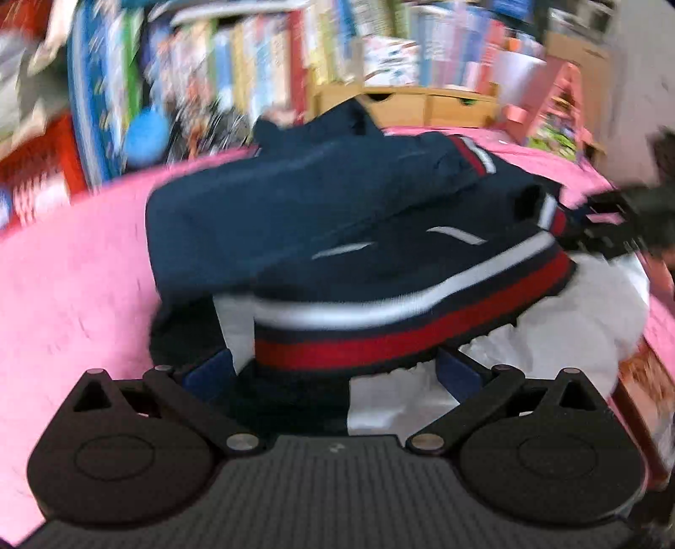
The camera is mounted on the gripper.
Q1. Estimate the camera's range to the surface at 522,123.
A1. 54.2 cm

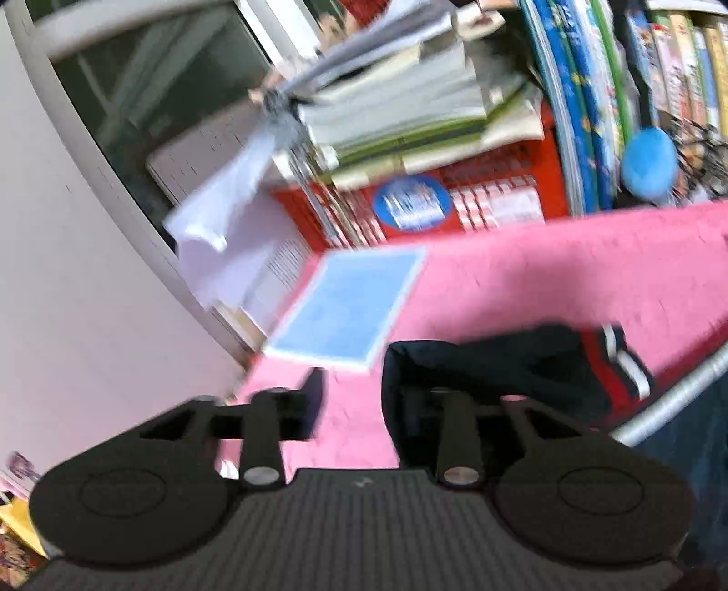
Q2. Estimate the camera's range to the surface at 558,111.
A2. 26.6 cm

